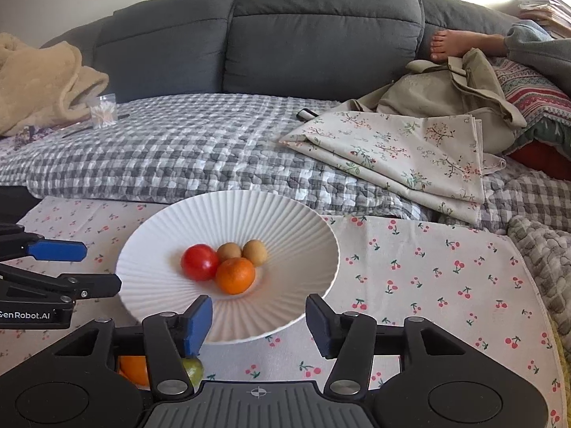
<question>Does the yellow-orange tomato at (235,273) surpass 3 inches in width? Return a boolean.</question>
<answer>False</answer>
<question>Check whether the width of the red tomato at (200,261) is under 0.8 inches. Return a boolean.</question>
<answer>False</answer>
<question>Can you estimate how far the green fruit at (194,368) is from the ribbed white plate at (301,266)? A rough figure will do. Reply in plain English.</question>
<answer>They're about 5 inches apart.</answer>
<question>Camera-wise, the green fruit at (194,368) or the red tomato at (200,261), which is closer? Reply in plain English.</question>
<answer>The green fruit, by the look of it.</answer>
